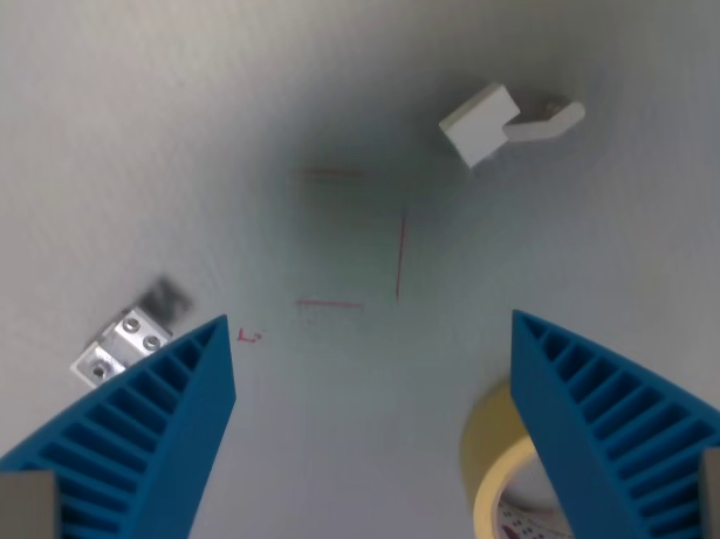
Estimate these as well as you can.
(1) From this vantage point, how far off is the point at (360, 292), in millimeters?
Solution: 347 mm.
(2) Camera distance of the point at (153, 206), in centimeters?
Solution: 33.1 cm.
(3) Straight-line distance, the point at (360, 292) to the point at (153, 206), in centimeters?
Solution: 10.5 cm.
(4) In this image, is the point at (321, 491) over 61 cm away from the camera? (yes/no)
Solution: No.
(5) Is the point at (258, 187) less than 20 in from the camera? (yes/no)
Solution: Yes.
